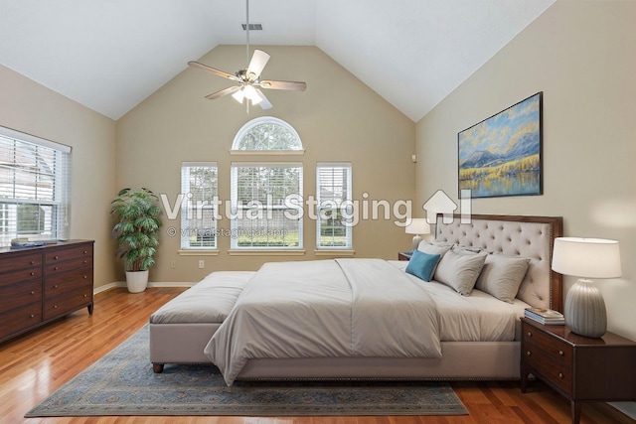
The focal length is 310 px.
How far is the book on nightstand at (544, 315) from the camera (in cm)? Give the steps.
Edges: (523, 314), (564, 319)
Actual size ≈ 27.0 cm
Size in pixels = √((564 − 523)² + (319 − 314)²) = 41 px
Depth = focal length × actual size / size in pixels = 310 × 27.0 / 41 = 204.1 cm
